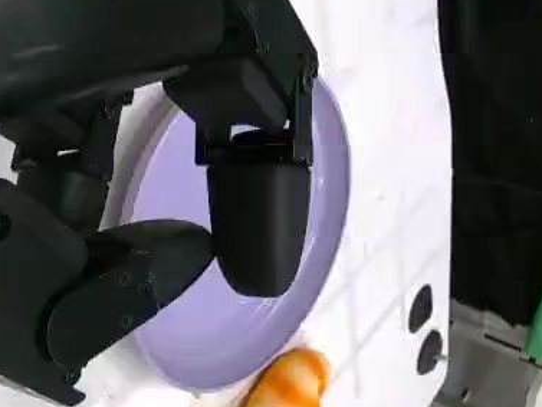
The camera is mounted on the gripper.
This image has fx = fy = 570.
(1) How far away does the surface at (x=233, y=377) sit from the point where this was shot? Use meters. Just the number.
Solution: 0.348
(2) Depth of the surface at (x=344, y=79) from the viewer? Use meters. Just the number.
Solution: 0.415
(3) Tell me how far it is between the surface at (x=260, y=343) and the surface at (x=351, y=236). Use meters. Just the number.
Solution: 0.141
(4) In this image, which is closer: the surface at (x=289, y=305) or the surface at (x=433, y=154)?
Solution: surface at (x=289, y=305)
